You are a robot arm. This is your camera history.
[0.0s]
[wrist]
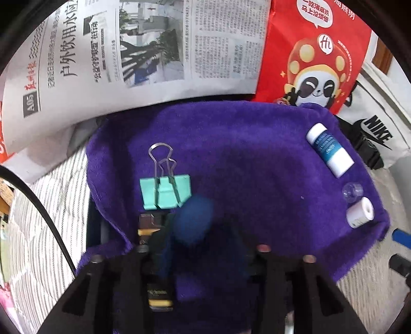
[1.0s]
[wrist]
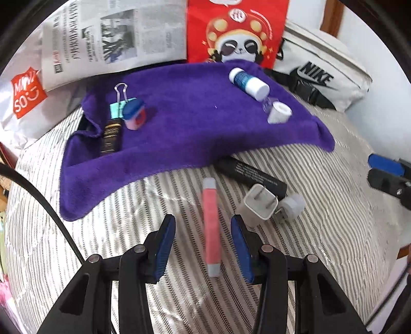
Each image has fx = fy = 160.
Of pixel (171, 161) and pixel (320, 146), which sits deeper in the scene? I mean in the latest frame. Pixel (320, 146)
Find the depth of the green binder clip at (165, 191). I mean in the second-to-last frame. 12.6cm
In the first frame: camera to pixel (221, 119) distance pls 17.6cm
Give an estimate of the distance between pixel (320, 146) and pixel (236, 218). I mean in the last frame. 20.9cm
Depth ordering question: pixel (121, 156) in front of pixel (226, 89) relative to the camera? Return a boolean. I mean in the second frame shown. True
